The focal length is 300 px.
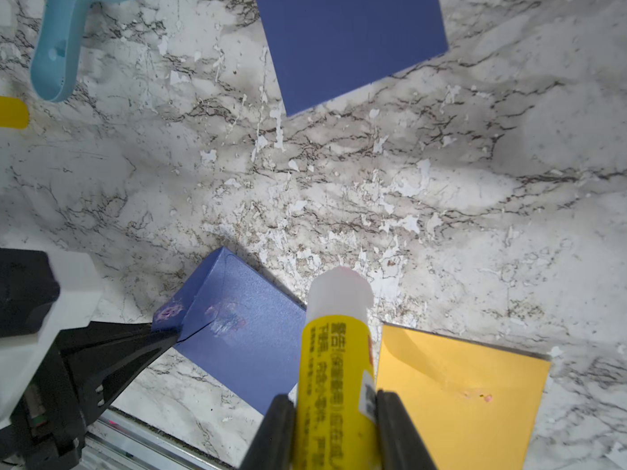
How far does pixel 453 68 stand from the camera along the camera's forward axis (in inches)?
7.09

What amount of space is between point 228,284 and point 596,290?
0.26 meters

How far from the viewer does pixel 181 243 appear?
10.55 inches

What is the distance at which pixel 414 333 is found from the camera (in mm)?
214

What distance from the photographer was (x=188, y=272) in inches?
10.69

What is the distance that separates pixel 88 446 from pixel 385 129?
1.522ft

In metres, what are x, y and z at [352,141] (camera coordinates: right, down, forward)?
(0.028, -0.060, 0.207)

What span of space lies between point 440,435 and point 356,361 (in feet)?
0.65

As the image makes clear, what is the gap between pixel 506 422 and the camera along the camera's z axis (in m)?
0.20

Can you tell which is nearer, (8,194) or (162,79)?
(162,79)

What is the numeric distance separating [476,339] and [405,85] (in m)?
0.17

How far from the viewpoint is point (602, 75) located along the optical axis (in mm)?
158

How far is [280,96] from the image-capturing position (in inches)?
8.57

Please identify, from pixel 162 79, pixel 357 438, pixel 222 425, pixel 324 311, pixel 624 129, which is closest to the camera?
pixel 357 438

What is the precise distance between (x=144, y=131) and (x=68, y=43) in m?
0.07

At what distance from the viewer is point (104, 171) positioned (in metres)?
0.28

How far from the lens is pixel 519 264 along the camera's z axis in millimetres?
185

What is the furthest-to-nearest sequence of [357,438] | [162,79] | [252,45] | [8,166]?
[8,166] > [162,79] > [252,45] > [357,438]

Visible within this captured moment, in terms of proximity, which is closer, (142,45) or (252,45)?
(252,45)

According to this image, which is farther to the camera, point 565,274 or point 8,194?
point 8,194

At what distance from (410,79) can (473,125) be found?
1.87 inches

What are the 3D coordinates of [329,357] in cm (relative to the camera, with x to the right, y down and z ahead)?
(0.5, 3.1, 8.1)

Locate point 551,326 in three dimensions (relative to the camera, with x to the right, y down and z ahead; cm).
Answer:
(15.5, 5.6, 18.5)
